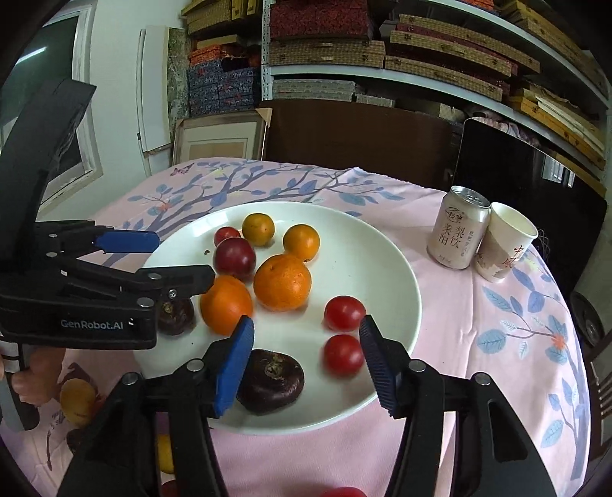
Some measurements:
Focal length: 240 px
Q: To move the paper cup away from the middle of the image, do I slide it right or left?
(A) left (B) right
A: B
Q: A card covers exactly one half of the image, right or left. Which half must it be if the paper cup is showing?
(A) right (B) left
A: B
